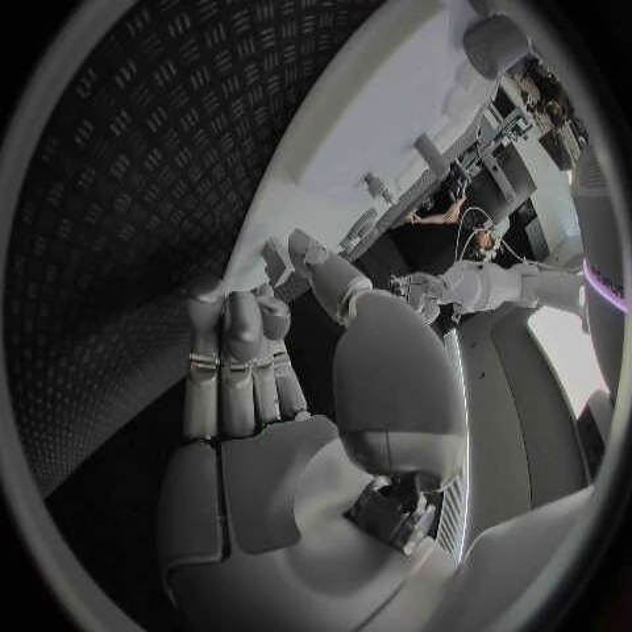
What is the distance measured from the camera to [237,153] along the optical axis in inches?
2.52

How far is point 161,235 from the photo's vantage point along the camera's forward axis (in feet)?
0.21

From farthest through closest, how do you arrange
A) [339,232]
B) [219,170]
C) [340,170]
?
[339,232] → [340,170] → [219,170]

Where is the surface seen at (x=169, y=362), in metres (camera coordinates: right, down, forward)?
(-0.163, 0.043, 0.163)

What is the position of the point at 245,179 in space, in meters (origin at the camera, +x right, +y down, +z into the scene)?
(-0.035, -0.057, 0.080)

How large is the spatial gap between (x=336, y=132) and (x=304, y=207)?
63 mm

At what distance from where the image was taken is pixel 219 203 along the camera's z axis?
7.9cm

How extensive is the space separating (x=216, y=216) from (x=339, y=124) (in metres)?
0.07

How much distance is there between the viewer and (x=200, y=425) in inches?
2.79

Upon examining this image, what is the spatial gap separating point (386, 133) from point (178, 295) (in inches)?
6.47

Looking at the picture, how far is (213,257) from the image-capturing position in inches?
4.27

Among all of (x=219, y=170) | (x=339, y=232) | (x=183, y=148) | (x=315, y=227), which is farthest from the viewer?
(x=339, y=232)

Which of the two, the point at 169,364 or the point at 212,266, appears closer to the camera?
the point at 212,266

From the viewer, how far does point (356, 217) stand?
23.9 centimetres

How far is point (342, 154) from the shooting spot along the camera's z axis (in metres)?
0.08

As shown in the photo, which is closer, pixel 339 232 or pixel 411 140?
pixel 411 140

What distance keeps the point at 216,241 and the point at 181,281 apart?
1.27 inches

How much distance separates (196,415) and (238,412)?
2.2 cm

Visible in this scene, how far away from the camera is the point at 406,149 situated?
0.12 metres

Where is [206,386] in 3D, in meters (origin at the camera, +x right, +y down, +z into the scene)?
(-0.053, 0.029, 0.078)

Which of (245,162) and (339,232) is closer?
(245,162)

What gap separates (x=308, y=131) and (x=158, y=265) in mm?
94

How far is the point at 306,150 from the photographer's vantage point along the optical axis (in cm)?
7.0
